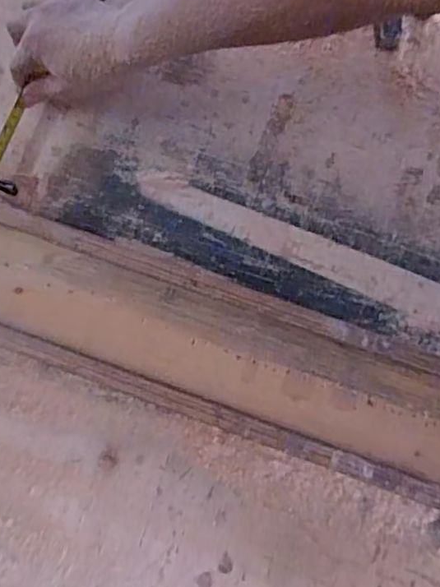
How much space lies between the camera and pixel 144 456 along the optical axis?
531 mm

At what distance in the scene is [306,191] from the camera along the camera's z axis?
54.9cm

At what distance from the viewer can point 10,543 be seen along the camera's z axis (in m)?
0.525

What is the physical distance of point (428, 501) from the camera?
498 millimetres

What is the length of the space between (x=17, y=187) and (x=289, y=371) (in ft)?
1.040

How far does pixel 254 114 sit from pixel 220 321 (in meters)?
0.212

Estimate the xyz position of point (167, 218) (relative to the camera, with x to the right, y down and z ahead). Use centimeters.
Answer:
(-5.3, -7.8, 54.6)

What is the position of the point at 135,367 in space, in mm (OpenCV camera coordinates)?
(-78, 62, 512)

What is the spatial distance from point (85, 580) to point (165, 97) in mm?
458

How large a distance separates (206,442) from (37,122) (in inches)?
13.94

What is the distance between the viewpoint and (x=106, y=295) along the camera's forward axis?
51.8 cm

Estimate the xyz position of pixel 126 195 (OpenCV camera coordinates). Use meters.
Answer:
(-0.095, -0.101, 0.547)

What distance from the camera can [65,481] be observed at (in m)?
0.530

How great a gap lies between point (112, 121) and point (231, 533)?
0.404 m

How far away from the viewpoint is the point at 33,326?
51.3cm

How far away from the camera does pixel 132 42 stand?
43.8cm

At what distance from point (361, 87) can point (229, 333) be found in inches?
11.19

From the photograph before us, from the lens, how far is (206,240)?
1.787 ft
